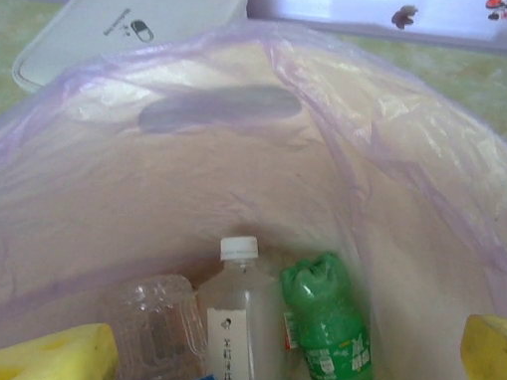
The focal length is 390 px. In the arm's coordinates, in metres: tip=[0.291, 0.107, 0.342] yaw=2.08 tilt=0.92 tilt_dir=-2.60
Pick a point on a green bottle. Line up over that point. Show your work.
Green bottle: at (334, 340)
Going straight down, the gripper lands at: (301, 377)
Offset right in the picture ≈ 0.030 m
Offset up in the picture ≈ 0.027 m
Picture right, in the arm's axes = (cos(yaw), sin(yaw)) = (cos(2.08), sin(2.08)) = (-0.487, 0.873)
Picture up, in the arm's axes = (-sin(yaw), cos(yaw)) = (-0.873, -0.487)
Move = offset right × picture right + offset up × picture up = 0.030 × (-0.487, 0.873) + 0.027 × (-0.873, -0.487) = (-0.038, 0.013) m
Target = tip + move = (0.291, 0.107) + (-0.038, 0.013) = (0.253, 0.120) m
Distance to move = √((-0.038)² + 0.013²) = 0.040 m
Lined up before the move (within 0.02 m)? 0.040 ≥ 0.02, so no
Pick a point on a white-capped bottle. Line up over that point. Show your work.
White-capped bottle: at (241, 302)
Going straight down, the gripper lands at: (301, 377)
Offset right in the picture ≈ -0.041 m
Offset up in the picture ≈ 0.048 m
Picture right, in the arm's axes = (cos(yaw), sin(yaw)) = (cos(2.08), sin(2.08)) = (-0.487, 0.873)
Picture up, in the arm's axes = (-sin(yaw), cos(yaw)) = (-0.873, -0.487)
Move = offset right × picture right + offset up × picture up = -0.041 × (-0.487, 0.873) + 0.048 × (-0.873, -0.487) = (-0.022, -0.059) m
Target = tip + move = (0.291, 0.107) + (-0.022, -0.059) = (0.269, 0.048) m
Distance to move = √((-0.022)² + (-0.059)²) = 0.063 m
Lined up before the move (within 0.02 m)? 0.063 ≥ 0.02, so no
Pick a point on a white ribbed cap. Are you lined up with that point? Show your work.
White ribbed cap: at (234, 248)
Going straight down, the gripper lands at: (301, 377)
Offset right in the picture ≈ -0.048 m
Offset up in the picture ≈ 0.092 m
Picture right, in the arm's axes = (cos(yaw), sin(yaw)) = (cos(2.08), sin(2.08)) = (-0.487, 0.873)
Picture up, in the arm's axes = (-sin(yaw), cos(yaw)) = (-0.873, -0.487)
Move = offset right × picture right + offset up × picture up = -0.048 × (-0.487, 0.873) + 0.092 × (-0.873, -0.487) = (-0.057, -0.087) m
Target = tip + move = (0.291, 0.107) + (-0.057, -0.087) = (0.234, 0.020) m
Distance to move = √((-0.057)² + (-0.087)²) = 0.104 m
Lined up (within 0.02 m)? 0.104 ≥ 0.02, so no
